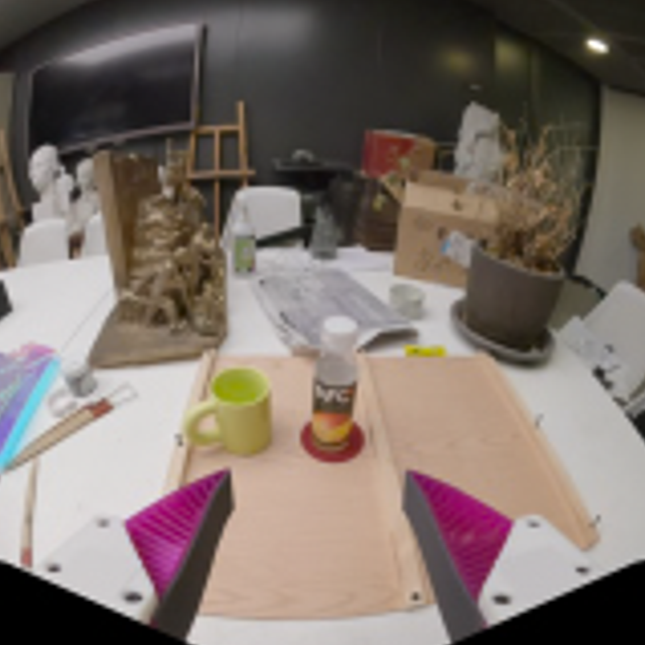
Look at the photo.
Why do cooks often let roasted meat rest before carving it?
Resting helps the meat hold on to its juices when it is cut.
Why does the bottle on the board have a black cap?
It doesn't; the cap is white.
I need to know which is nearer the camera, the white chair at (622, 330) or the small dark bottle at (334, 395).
Pretty sure it's the small dark bottle.
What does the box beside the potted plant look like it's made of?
Cardboard
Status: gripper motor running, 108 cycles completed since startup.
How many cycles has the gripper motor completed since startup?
108 cycles
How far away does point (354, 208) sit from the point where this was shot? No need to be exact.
I'd estimate 220 cm.
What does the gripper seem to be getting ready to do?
Handle the mug or the bottle
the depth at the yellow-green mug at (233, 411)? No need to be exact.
The camera is 40 cm from the yellow-green mug at (233, 411).
